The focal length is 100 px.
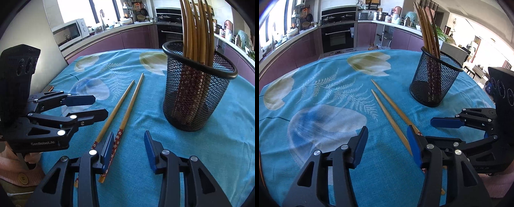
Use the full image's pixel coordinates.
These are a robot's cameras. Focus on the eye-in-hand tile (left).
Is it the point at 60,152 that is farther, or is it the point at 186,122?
the point at 60,152

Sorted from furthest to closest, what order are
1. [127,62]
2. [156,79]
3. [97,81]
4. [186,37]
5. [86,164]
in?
1. [127,62]
2. [97,81]
3. [156,79]
4. [186,37]
5. [86,164]

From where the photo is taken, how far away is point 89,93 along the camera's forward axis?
0.21 metres

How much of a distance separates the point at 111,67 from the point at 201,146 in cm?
28.0

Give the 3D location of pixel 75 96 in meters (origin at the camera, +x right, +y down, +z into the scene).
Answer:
(-0.087, -0.022, 0.143)

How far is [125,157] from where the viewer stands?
11.3 centimetres

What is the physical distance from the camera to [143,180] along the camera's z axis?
9.1 centimetres

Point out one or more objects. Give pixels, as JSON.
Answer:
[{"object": "microwave", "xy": [70, 33]}, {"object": "black mesh holder", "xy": [196, 98]}]

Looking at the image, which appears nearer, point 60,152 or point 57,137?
point 57,137

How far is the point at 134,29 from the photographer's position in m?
1.04

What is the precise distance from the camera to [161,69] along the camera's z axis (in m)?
0.22

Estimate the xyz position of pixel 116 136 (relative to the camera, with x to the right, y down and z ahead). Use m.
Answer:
(-0.017, 0.036, 0.132)

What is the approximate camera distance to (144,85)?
189 millimetres

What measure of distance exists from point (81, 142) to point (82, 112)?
6.2cm

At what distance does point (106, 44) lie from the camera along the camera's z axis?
29.89 inches

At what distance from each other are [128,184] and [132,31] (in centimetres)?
152.9

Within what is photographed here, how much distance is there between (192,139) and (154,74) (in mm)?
161

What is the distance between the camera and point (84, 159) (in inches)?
2.61
